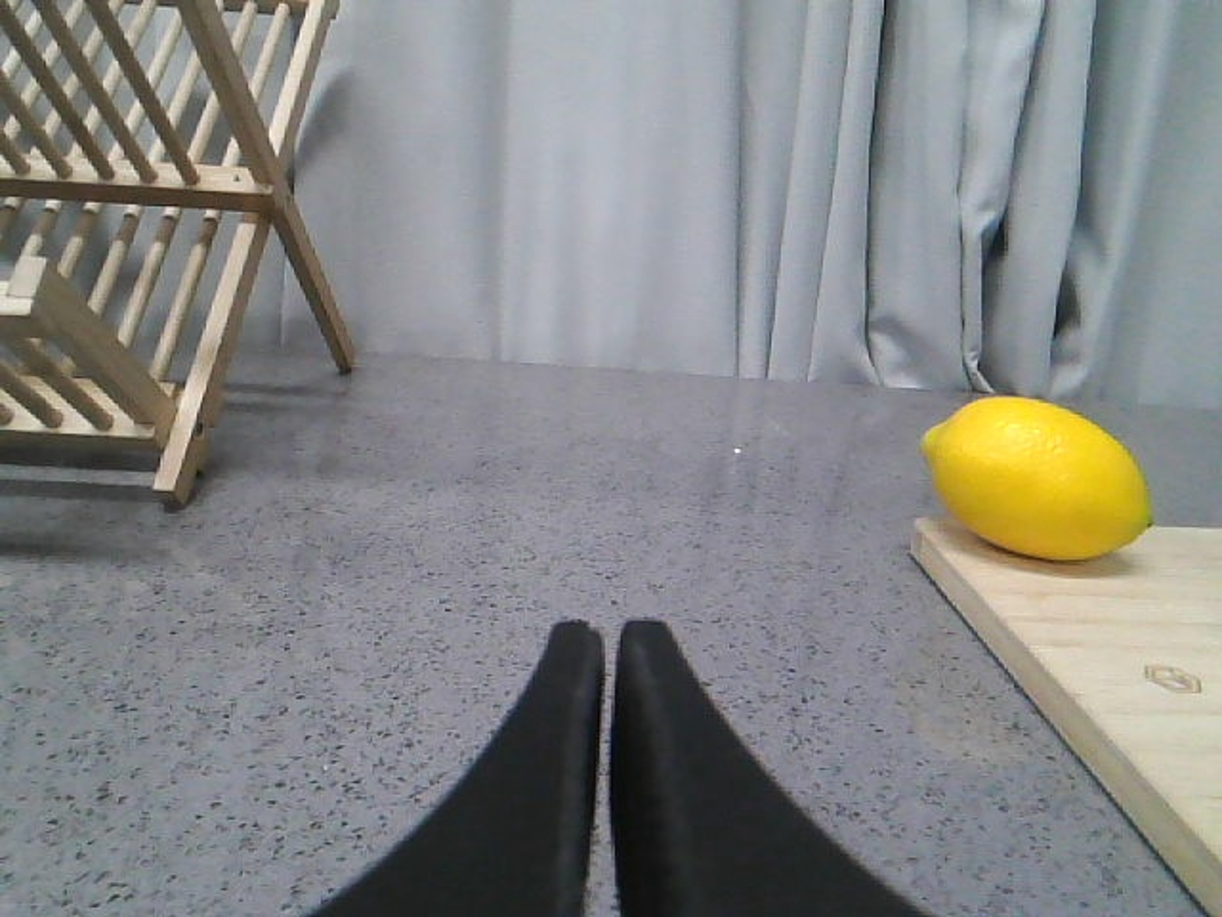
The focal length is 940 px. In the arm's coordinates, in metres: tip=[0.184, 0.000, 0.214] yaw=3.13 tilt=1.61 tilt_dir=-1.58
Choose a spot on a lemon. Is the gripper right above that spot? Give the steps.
Lemon: pixel (1033, 476)
Spot straight below the gripper: below the picture
Offset right in the picture ≈ 0.174 m
Offset up in the picture ≈ 0.248 m
Picture right, in the arm's axes = (cos(yaw), sin(yaw)) = (cos(3.13), sin(3.13)) = (-1.000, 0.012)
Picture up, in the arm's axes = (-sin(yaw), cos(yaw)) = (-0.012, -1.000)
Move = offset right * picture right + offset up * picture up = 0.174 * (-1.000, 0.012) + 0.248 * (-0.012, -1.000) = (-0.177, -0.246) m
Target = tip + move = (0.184, 0.000) + (-0.177, -0.246) = (0.007, -0.246) m
Length of the move = sqrt((-0.177)^2 + (-0.246)^2) = 0.303 m
Lined up (within 0.02 m)? 0.303 >= 0.02, so no
